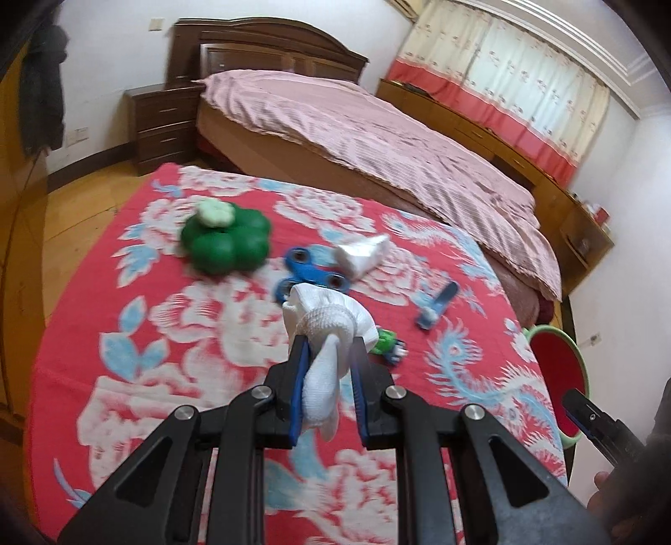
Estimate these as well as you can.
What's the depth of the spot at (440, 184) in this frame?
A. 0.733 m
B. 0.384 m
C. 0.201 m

A.

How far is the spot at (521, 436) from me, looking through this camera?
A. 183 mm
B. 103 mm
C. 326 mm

A.

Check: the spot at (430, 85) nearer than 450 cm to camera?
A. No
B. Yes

B.

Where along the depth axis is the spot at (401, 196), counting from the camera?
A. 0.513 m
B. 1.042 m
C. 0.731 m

C.

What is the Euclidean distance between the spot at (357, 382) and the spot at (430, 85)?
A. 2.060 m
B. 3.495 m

B.

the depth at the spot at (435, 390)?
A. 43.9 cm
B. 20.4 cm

B.

